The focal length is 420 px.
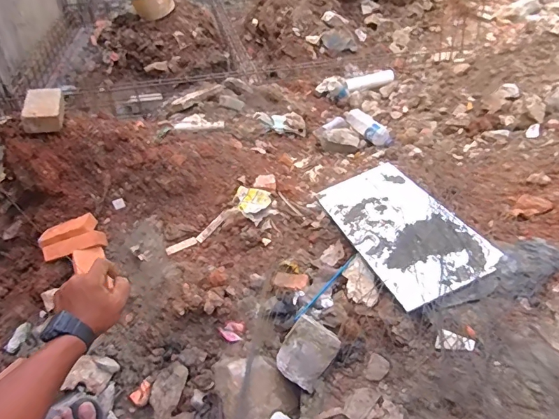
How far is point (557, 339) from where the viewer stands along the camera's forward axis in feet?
2.61

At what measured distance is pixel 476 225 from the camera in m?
1.06

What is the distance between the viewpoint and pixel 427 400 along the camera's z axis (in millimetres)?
810

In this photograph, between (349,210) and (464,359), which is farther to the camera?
(349,210)

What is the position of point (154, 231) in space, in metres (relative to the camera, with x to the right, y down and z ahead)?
(-0.371, 0.065, 1.232)

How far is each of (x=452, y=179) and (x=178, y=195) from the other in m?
0.82

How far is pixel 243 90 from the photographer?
204.4 centimetres

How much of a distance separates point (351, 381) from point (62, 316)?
606mm

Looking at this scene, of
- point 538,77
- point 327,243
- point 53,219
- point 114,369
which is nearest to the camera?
point 114,369

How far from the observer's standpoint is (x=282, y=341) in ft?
3.23

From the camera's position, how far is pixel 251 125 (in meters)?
1.73

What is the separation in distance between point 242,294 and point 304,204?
35.9 centimetres

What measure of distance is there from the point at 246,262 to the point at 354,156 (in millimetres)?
649

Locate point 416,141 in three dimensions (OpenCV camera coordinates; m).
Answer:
(0.492, -0.248, 1.566)

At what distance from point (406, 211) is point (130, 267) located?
0.78 meters

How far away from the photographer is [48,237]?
1250mm

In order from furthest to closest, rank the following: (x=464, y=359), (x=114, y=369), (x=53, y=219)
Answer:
1. (x=53, y=219)
2. (x=114, y=369)
3. (x=464, y=359)

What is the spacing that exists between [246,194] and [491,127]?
2.719 ft

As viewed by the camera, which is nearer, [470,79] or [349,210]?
[349,210]

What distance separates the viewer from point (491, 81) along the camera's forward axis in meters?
1.79

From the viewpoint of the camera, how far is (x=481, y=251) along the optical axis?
3.143ft

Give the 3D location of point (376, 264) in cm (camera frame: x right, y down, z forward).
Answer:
(22.7, 13.1, 101.4)

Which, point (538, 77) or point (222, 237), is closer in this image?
point (222, 237)
